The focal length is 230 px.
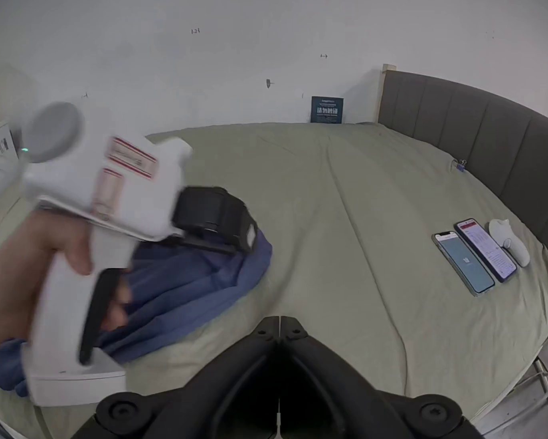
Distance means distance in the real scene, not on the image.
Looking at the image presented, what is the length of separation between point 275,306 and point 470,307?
293mm

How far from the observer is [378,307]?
0.256 meters

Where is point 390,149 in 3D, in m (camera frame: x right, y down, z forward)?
(0.399, -0.242, 0.687)

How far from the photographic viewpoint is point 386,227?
0.379m

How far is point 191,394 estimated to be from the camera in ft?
0.170

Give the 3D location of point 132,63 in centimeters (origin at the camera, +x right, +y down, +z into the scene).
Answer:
(-68.3, -74.7, 78.3)

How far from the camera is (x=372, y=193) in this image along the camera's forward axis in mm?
464

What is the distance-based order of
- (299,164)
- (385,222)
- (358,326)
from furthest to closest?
(299,164) > (385,222) > (358,326)

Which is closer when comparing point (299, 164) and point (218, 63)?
point (299, 164)

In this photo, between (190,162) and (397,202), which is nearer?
(397,202)

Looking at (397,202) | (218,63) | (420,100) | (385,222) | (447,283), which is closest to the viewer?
(447,283)

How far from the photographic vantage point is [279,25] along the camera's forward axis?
2.637 ft

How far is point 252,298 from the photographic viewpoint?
10.62 inches

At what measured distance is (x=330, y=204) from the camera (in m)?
0.430

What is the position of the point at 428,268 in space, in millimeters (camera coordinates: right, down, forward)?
(246, 78, 302)

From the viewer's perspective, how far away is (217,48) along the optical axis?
2.731ft

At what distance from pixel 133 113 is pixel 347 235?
3.774 ft

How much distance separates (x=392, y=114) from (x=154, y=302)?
113.6 centimetres

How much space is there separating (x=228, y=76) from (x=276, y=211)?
86.3cm

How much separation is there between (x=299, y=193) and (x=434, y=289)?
0.306 meters

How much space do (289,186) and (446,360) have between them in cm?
42.1

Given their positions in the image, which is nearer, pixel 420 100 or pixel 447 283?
pixel 447 283

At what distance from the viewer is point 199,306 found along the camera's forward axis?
0.250m
